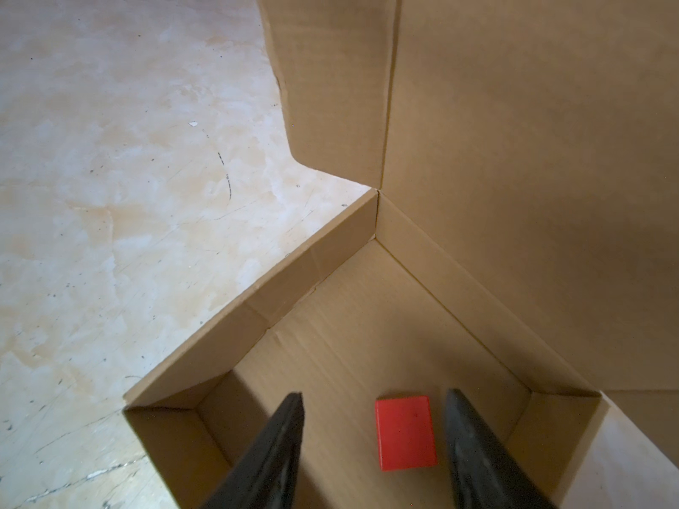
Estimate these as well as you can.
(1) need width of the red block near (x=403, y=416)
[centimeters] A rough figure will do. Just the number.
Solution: 3
